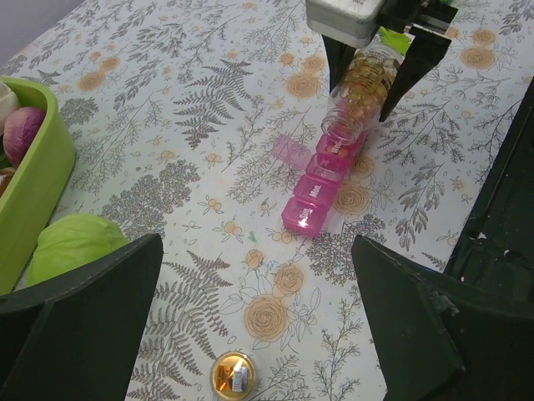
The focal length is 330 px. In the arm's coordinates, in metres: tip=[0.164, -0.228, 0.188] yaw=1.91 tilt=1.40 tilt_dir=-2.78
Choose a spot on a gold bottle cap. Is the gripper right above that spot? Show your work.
Gold bottle cap: at (232, 371)
Spot straight below the gripper: (279, 316)
Error right in the picture: about -0.039 m
Error up in the picture: about -0.045 m
Picture right, in the arm's axes = (cos(yaw), sin(yaw)) = (cos(1.91), sin(1.91)) = (-0.333, 0.943)
Picture up, in the arm's axes = (-sin(yaw), cos(yaw)) = (-0.943, -0.333)
Move = error right * picture right + error up * picture up = -0.039 * (-0.333, 0.943) + (-0.045) * (-0.943, -0.333) = (0.055, -0.022) m
New position = tip + move = (0.164, -0.228) + (0.055, -0.022) = (0.219, -0.250) m
Distance to move = sqrt(0.055^2 + (-0.022)^2) = 0.059 m
Lined up (within 0.02 m)? 0.059 >= 0.02, so no
